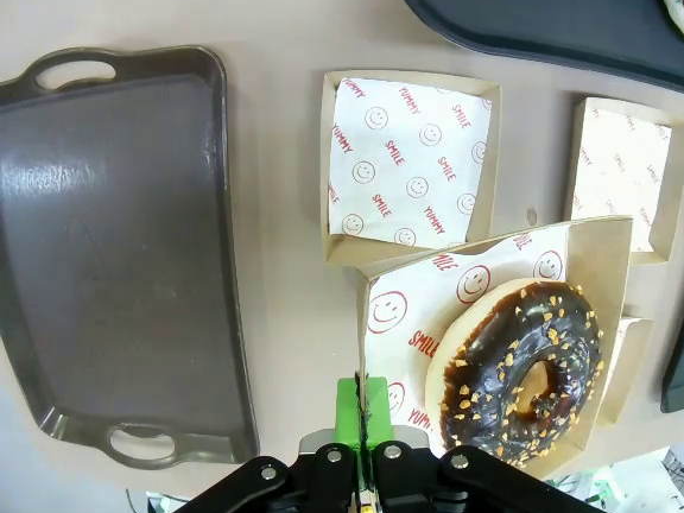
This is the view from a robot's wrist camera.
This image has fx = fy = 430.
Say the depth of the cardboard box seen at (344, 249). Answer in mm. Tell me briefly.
Looks like 348 mm.

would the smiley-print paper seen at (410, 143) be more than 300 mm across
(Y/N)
N.

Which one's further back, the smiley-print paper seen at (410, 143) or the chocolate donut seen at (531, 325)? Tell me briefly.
The smiley-print paper is further.

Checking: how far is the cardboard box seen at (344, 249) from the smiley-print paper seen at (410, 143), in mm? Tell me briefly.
It comes to 101 mm.

